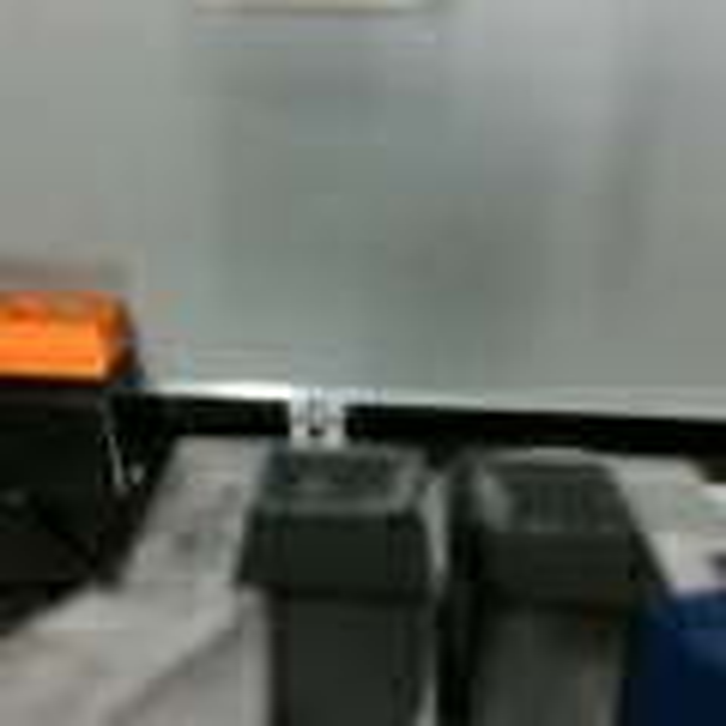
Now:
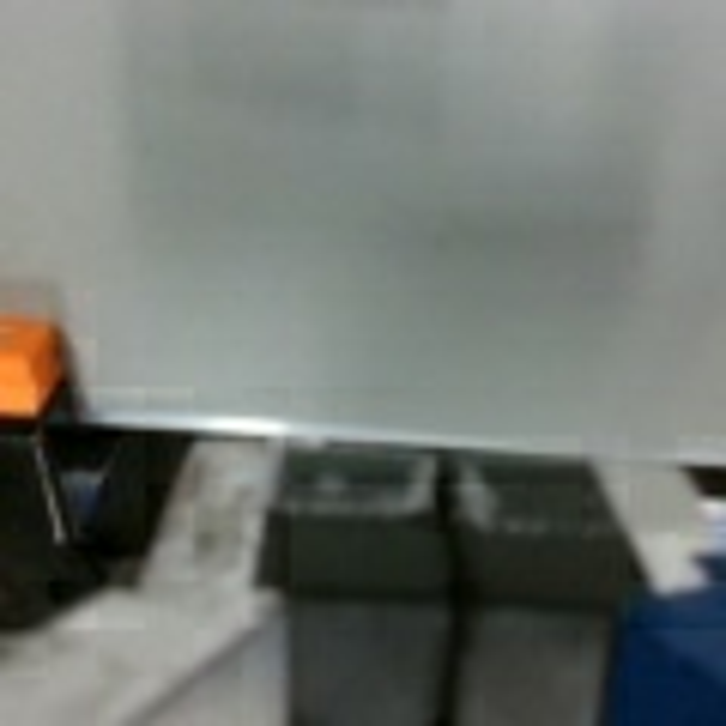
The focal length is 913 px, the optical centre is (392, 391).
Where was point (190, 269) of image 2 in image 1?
[236, 252]
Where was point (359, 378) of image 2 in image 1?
[379, 346]
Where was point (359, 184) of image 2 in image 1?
[378, 174]
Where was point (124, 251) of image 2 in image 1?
[180, 237]
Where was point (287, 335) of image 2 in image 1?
[317, 309]
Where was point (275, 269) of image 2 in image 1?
[307, 250]
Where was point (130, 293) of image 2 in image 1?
[184, 274]
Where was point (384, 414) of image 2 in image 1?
[400, 378]
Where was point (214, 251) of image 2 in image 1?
[256, 235]
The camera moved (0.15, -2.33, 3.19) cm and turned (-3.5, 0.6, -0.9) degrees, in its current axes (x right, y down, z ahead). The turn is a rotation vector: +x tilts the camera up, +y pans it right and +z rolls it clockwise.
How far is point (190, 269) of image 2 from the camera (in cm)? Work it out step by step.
In image 1: (236, 252)
Lens distortion: small
Corrected for the turn = (236, 252) rotated by (3.5, -0.6, 0.9) degrees = (227, 191)
Parallax in y = 191 - 269 = -78 px
Pixels from centre = 191 - 391 = -200 px
Depth = (focal length * move down - pixels from centre * move ahead) / parallax = (913 * (-2.33) - (-200) * 3.19) / (-78) = (-2127.29 - (-638)) / (-78) = -1489.29 / (-78) = 19.1 cm
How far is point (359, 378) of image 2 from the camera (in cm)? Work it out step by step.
In image 1: (379, 346)
Lens distortion: small
Corrected for the turn = (379, 346) rotated by (3.5, -0.6, 0.9) degrees = (370, 290)
Parallax in y = 290 - 378 = -88 px
Pixels from centre = 290 - 391 = -101 px
Depth = (focal length * move down - pixels from centre * move ahead) / parallax = (913 * (-2.33) - (-101) * 3.19) / (-88) = (-2127.29 - (-322.19)) / (-88) = -1805.1 / (-88) = 20.5 cm
